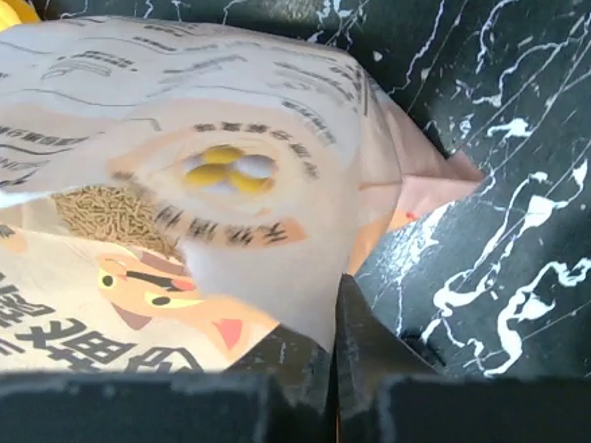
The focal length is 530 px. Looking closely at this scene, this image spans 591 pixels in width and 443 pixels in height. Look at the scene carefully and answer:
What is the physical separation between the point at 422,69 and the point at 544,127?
0.233ft

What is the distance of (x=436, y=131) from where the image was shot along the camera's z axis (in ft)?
0.930

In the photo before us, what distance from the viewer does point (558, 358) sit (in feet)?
1.016

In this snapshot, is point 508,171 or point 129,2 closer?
point 508,171

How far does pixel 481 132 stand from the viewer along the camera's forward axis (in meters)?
0.276

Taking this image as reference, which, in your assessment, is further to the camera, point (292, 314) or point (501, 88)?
point (501, 88)

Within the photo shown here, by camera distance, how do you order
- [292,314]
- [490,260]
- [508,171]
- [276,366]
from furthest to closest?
[490,260], [508,171], [292,314], [276,366]

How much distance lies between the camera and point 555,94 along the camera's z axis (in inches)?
10.11

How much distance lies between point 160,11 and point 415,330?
24.7 centimetres

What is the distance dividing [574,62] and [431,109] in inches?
2.91

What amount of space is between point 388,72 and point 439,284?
0.429ft

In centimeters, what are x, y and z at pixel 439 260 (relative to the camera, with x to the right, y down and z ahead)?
(8.7, 2.3, 31.1)

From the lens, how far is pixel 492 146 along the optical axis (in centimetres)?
27.7

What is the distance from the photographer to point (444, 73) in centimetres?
27.1

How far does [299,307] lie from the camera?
0.115 m

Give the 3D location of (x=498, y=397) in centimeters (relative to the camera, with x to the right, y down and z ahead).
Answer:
(1.3, 1.1, 3.2)

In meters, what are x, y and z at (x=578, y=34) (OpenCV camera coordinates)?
(0.137, -0.091, 0.243)

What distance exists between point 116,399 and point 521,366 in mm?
334

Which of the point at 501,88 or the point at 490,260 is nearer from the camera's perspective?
the point at 501,88

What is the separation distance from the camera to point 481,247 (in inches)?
11.80

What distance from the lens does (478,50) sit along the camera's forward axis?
0.857ft

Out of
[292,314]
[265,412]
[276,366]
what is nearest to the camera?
[265,412]
